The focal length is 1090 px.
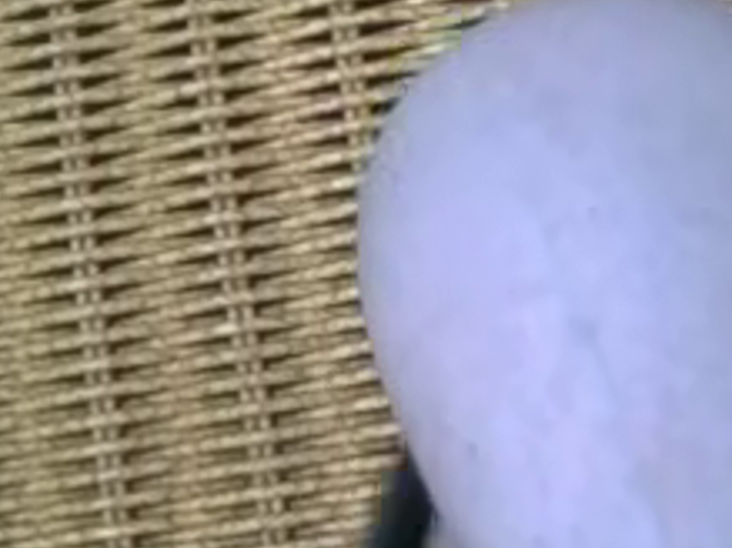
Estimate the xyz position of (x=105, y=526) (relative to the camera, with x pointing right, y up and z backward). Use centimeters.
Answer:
(-4.8, -4.7, -20.6)

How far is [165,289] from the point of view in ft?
0.698

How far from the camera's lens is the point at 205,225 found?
214 millimetres

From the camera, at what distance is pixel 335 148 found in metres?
0.212

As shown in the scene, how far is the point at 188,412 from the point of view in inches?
8.16

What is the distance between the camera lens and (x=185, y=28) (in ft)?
0.729

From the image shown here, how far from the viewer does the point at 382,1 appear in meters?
0.216

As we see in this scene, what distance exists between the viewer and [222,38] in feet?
0.723

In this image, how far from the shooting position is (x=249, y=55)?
0.219m

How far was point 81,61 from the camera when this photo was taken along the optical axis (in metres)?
0.225
